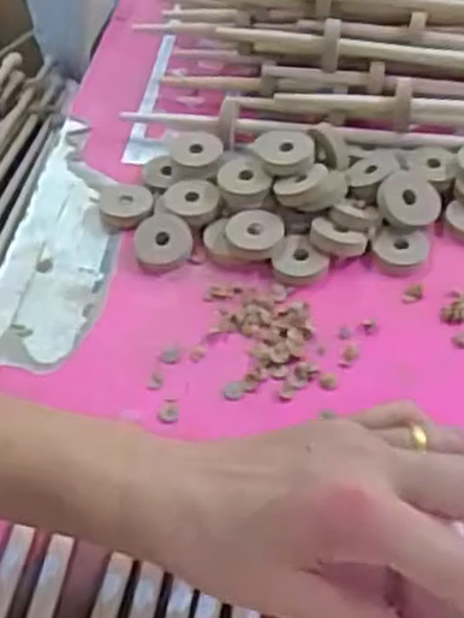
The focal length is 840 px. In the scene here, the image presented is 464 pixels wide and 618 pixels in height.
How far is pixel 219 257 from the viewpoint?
1.665 ft

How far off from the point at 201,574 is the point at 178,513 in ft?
0.083

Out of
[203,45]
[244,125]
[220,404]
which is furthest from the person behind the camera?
[203,45]

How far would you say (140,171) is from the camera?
567 mm

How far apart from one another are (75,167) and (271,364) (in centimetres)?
21.5

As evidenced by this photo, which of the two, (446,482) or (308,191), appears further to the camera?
(308,191)

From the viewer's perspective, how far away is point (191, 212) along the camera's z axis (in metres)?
0.521

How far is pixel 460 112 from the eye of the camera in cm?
54.9

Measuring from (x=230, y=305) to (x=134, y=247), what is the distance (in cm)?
7.5

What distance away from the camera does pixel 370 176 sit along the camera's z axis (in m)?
0.520

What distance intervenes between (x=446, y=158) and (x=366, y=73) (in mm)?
85

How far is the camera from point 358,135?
555 mm

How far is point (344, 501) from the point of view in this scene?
11.97 inches

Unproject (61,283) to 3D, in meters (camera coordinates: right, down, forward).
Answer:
(-0.101, -0.016, 0.508)

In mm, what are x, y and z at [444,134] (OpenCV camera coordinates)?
(141, -116, 547)

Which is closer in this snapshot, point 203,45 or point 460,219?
point 460,219

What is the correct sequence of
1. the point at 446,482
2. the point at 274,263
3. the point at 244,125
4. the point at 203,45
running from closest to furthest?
the point at 446,482, the point at 274,263, the point at 244,125, the point at 203,45

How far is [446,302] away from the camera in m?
0.481

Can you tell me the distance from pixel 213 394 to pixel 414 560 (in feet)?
0.568

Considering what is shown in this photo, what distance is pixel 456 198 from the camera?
1.696ft

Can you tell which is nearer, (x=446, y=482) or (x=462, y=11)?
(x=446, y=482)

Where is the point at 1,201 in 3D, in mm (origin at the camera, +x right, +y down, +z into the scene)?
(-277, -131, 1023)

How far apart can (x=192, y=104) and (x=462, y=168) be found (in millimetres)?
208
